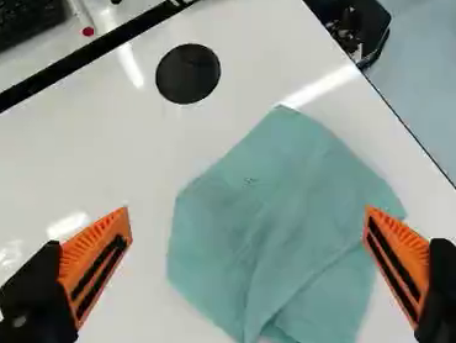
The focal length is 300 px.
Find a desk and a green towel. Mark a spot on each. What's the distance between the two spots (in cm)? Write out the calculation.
Desk: pixel (59, 201), depth ≈ 37.0 cm
Green towel: pixel (275, 248), depth ≈ 28.3 cm
Difference across the image ≈ 26.3 cm
Depth difference = 37.0 - 28.3 = 8.7 cm
Straight-line distance = √(difference across the image² + depth difference²) = √(26.3² + 8.7²) = 27.7 cm
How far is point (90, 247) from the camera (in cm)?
13.7
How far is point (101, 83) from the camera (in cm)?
41.0
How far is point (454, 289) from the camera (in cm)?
10.8
